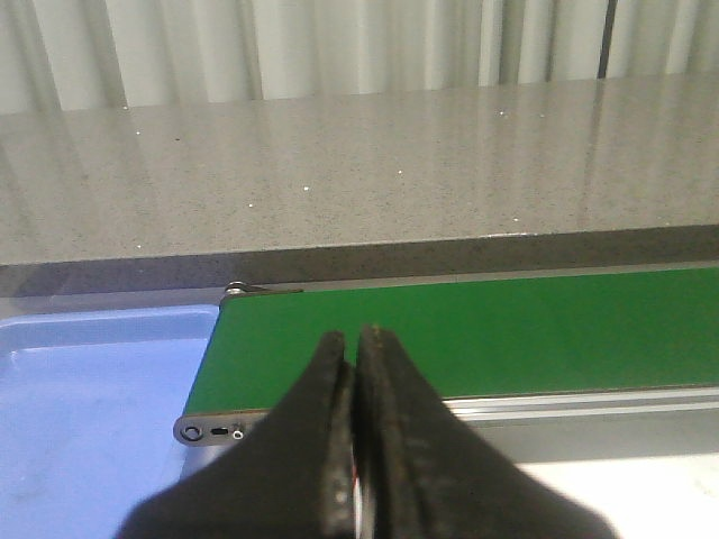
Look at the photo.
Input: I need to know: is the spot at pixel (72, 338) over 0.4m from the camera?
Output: Yes.
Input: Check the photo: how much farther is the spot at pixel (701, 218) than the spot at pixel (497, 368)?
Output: Something like 0.136m.
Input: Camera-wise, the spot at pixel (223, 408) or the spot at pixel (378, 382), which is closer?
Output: The spot at pixel (378, 382), by the look of it.
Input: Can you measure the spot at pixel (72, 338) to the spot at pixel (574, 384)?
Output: Somewhere around 0.492m.
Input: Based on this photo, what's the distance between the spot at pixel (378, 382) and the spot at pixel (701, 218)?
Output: Just about 0.572m.
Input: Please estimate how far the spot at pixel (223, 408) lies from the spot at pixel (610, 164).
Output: About 0.551m, straight-line.
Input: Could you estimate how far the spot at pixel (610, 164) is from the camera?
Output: It's 0.693m away.
